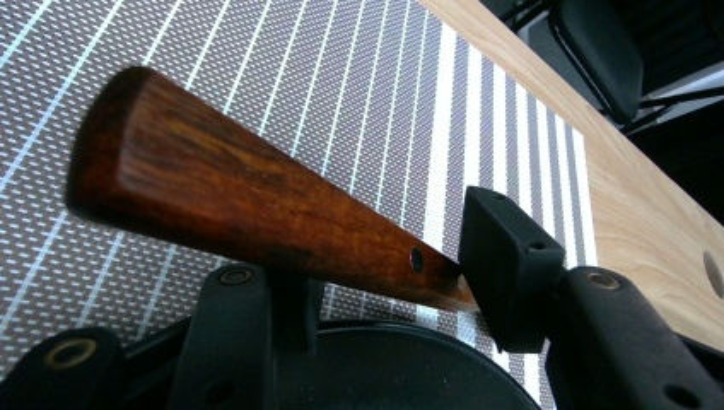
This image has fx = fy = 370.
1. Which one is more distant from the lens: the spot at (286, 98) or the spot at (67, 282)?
spot at (286, 98)
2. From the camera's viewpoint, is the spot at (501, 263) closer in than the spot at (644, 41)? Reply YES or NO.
YES
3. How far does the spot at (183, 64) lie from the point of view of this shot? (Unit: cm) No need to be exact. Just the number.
12
